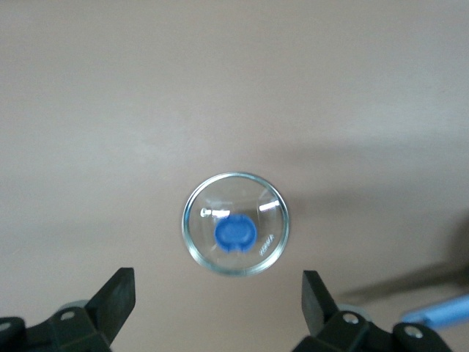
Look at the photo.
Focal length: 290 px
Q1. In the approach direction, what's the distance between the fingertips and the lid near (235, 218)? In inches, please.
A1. 9.4 inches

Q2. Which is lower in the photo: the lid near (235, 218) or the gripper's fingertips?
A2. the gripper's fingertips

